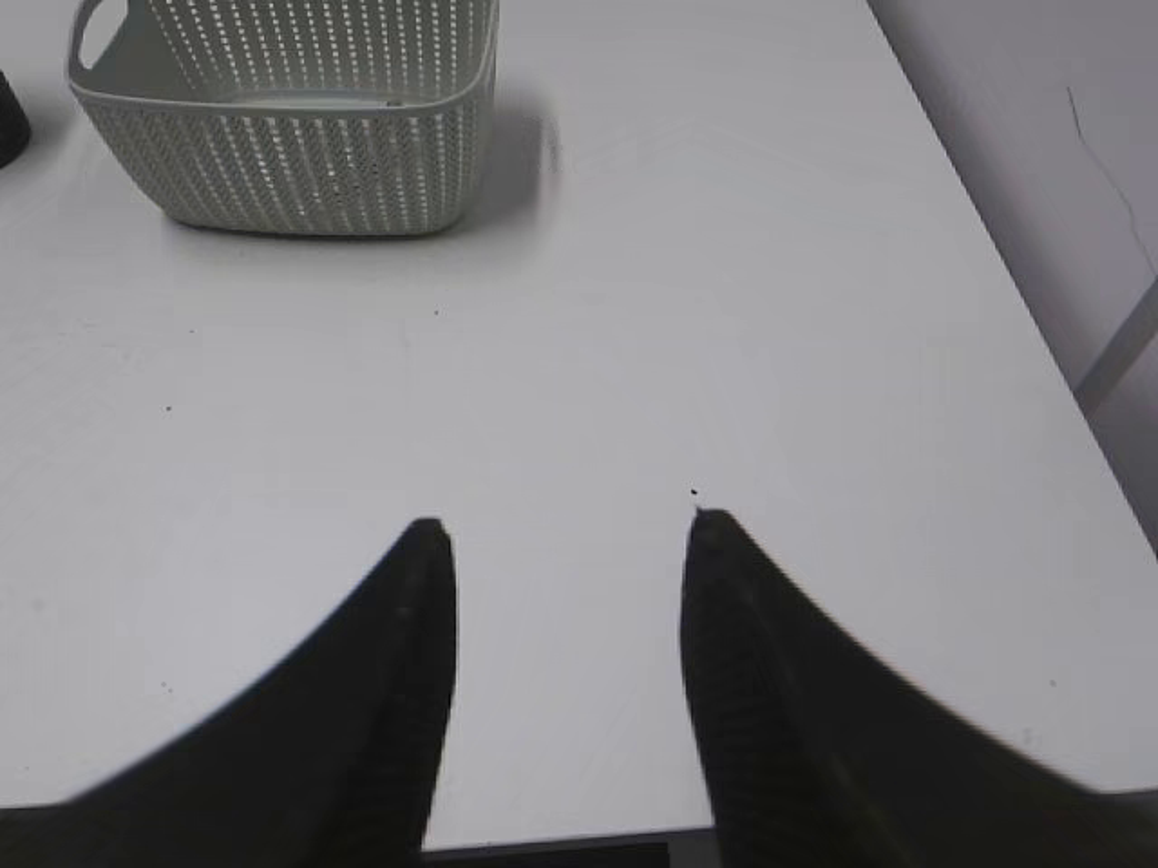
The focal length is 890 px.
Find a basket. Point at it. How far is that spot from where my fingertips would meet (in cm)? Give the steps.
Where the fingertips would meet: at (575, 586), depth ≈ 12.1 cm
Basket: at (299, 116), depth ≈ 40.9 cm
Forward = object depth − fingertip depth = 40.9 − 12.1 = 28.8 cm
Right of the fingertips ≈ -12.9 cm
Down from the fingertips ≈ -15.6 cm
Straight-line distance = √(forward² + right² + down²) = √(28.8² + (-12.9)² + (-15.6)²) = 35.2 cm
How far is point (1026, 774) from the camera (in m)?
0.065
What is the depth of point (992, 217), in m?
0.537
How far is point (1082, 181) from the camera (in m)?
0.476
